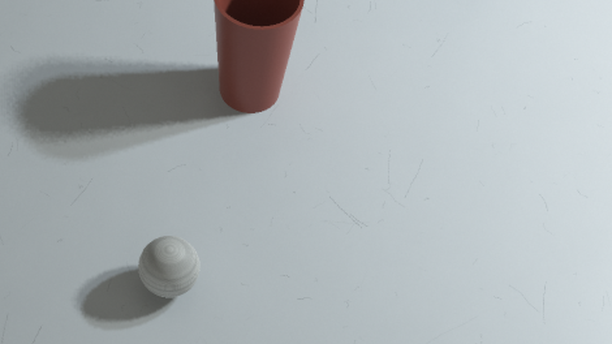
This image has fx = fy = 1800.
**Distance of the ball near (168, 266) from the lens, in centimetres? Digits only.**
123

**Estimate how far the ball near (168, 266) lies from the cup near (249, 47) in the physical scene. Answer in centimetres. Digits only.**
17

**Less than 61 centimeters between the lens and the spot at (245, 322)?**
No.

**Estimate the distance that separates the spot at (388, 120) and the spot at (296, 13). Answer in centimetres. Digits only.**
13

**camera to the cup near (249, 47) distance pls
Answer in centimetres. Digits only.**
129

**Work out how far the spot at (296, 13) is from the camera's viewpoint. Answer in centimetres. Digits only.**
128

**Not the pixel distance, the real one: how far is the spot at (537, 193) from the spot at (251, 64), in centimetres? Digits only.**
23

